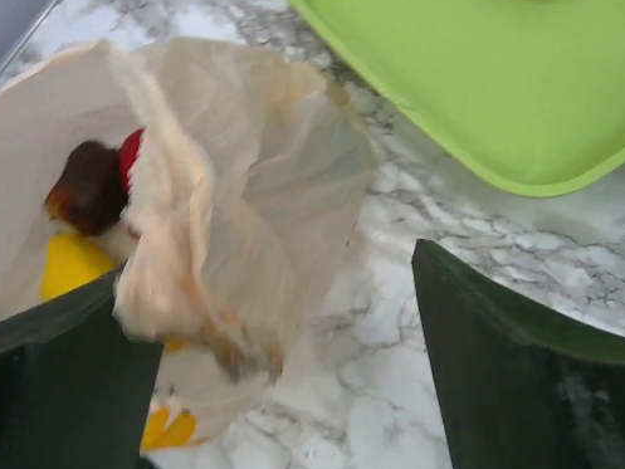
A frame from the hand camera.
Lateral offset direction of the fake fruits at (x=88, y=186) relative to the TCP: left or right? left
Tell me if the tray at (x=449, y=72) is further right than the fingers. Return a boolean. True
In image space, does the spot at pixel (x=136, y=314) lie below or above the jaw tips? Below
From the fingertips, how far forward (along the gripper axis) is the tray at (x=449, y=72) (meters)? 0.287
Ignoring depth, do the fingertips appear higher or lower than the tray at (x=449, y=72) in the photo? Lower
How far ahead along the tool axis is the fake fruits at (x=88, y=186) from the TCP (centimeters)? 19.5
